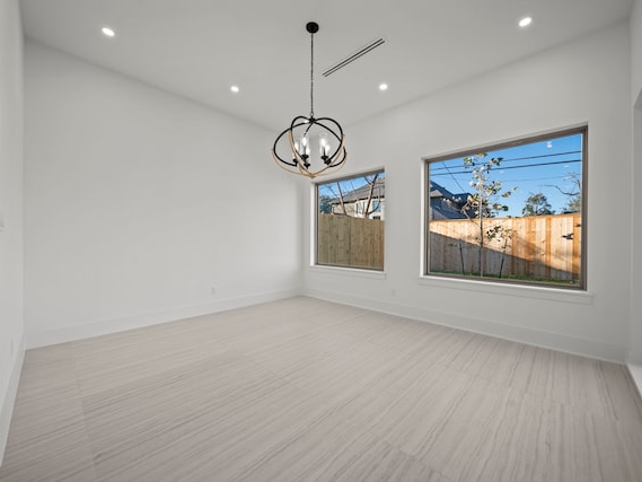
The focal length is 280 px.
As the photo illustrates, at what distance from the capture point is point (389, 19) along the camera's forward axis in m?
2.64

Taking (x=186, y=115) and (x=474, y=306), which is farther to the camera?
(x=186, y=115)

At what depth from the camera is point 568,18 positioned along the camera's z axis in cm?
255

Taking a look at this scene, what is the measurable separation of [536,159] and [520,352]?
215cm

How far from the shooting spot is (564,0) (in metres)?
2.35

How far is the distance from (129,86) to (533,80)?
15.7 feet

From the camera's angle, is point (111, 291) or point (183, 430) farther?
point (111, 291)

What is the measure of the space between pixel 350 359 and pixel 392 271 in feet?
6.27

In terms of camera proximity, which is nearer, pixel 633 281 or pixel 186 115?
pixel 633 281

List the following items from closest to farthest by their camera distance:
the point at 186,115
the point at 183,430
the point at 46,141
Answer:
the point at 183,430
the point at 46,141
the point at 186,115

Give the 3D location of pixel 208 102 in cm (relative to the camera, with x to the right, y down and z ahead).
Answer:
(-166, -205, 426)

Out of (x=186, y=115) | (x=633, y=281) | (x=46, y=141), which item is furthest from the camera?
(x=186, y=115)

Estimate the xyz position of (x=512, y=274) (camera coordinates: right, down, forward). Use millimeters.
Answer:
(2336, 412, 3405)

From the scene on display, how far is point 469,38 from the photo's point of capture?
2.84 metres

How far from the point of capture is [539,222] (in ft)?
10.6

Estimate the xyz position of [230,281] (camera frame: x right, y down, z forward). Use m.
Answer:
(-1.46, 0.66, 4.65)

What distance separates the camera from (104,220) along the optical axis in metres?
3.45

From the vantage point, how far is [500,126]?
3.31 metres

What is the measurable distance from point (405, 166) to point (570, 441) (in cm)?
342

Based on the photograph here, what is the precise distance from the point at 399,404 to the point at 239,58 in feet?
12.3

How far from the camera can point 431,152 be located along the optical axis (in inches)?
153

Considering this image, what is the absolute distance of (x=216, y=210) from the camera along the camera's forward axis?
4.47 meters

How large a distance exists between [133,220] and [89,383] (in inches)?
79.2
